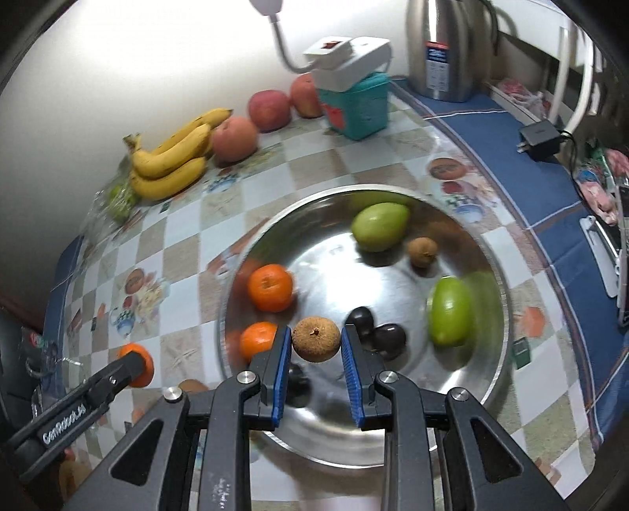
Query: How far into the scene is the round shiny metal bowl near (497, 271), counting from the camera? No need to be exact.
Result: About 15 centimeters
Query: Let me know how far beyond point (347, 453) point (201, 180) sits along the viewing direction. No need to be exact.
Result: About 21 centimeters
Query: Determine the distance from point (201, 180) to the small rough brown fruit near (316, 338). No need to be exact.
Result: About 34 centimeters
Query: Let me know the depth of point (340, 74). No need to be exact.
Result: About 19 centimeters
Query: The small rough brown fruit near (316, 338) vs point (385, 306): is the first one nearer the camera? Write 1 for yes and 0 for no.
Result: 1
